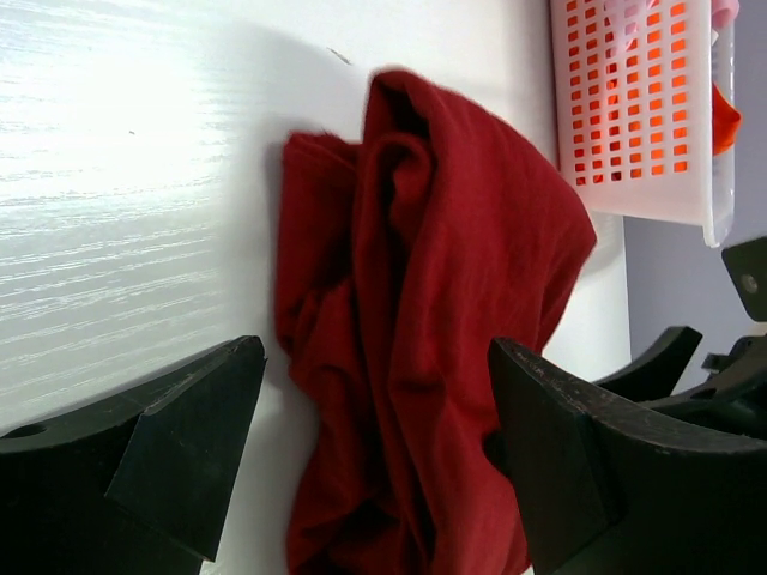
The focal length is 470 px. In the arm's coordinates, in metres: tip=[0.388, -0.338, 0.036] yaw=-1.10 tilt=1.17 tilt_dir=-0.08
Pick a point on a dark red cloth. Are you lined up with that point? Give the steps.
Dark red cloth: pixel (435, 238)
Going straight down, the gripper lands at: (368, 345)
Gap right in the image: about 0.003 m
Gap up in the image: about 0.032 m
Image right, in the arm's axes = (cos(yaw), sin(yaw)) = (cos(-1.10), sin(-1.10)) = (0.454, -0.891)
Image up, in the arm's axes = (-sin(yaw), cos(yaw)) = (0.891, 0.454)
Move = gap right * image right + gap up * image up = 0.003 * (0.454, -0.891) + 0.032 * (0.891, 0.454) = (0.030, 0.012) m
Target = tip + move = (0.388, -0.338) + (0.030, 0.012) = (0.418, -0.326) m
Distance to move = sqrt(0.030^2 + 0.012^2) = 0.032 m
Lined up (within 0.02 m)? 0.032 >= 0.02, so no
